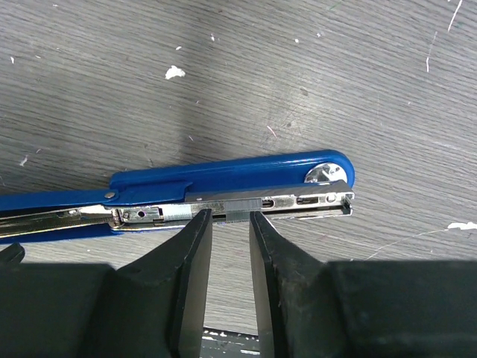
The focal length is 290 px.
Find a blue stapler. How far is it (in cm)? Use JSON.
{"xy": [300, 186], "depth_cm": 16.8}
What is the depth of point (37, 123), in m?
0.165
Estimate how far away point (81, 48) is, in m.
0.150
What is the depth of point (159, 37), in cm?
15.0
